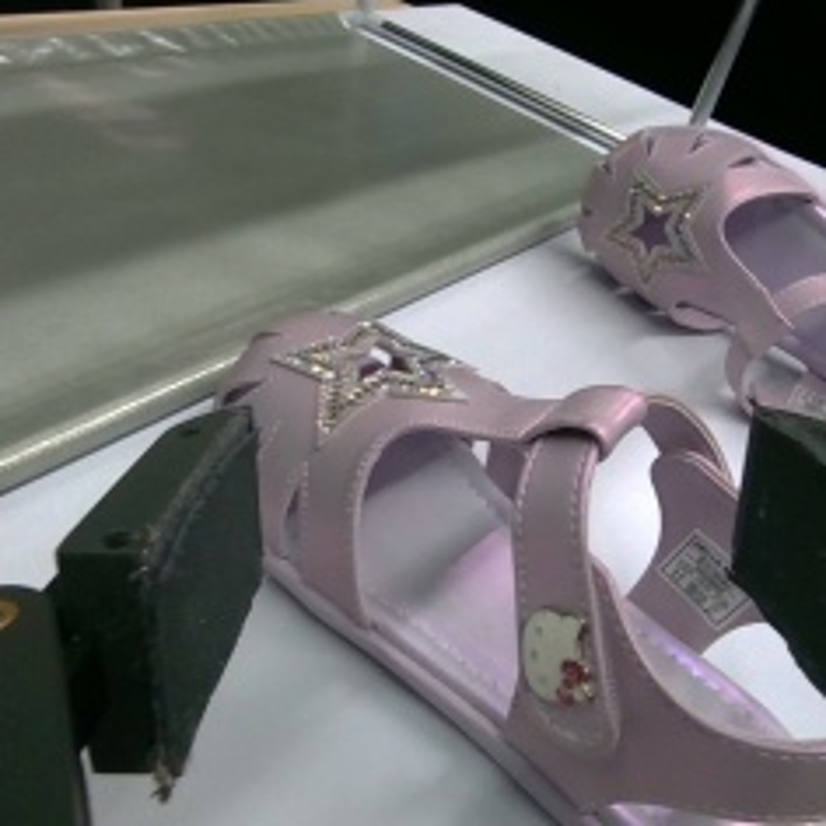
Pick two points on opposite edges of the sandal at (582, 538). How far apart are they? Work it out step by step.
True span ~ 8.2 cm
Edge pixels: (439, 709), (689, 413)
Span in the image = sqrt((689 - 439)**2 + (709 - 413)**2) = 387 px
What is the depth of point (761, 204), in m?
0.287
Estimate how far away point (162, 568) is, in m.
0.071
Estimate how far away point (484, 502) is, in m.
0.205
